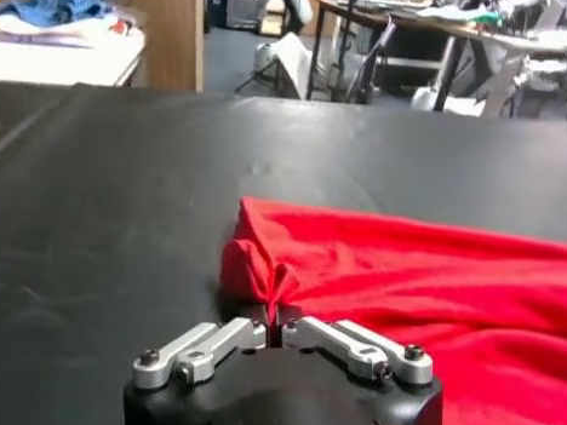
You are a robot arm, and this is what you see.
Pixel (265, 50) appears at a camera distance of 3.66 m.
Pixel (316, 56) lies at roughly 3.15 m from the camera.
Between pixel (424, 79) and pixel (89, 69), the one closer to the camera is pixel (89, 69).
Pixel (113, 411) appears at a camera distance of 0.17 m.
Pixel (332, 201) has a depth from the camera of 0.36 m.
The distance from the camera to pixel (523, 44) is 1.46 m.
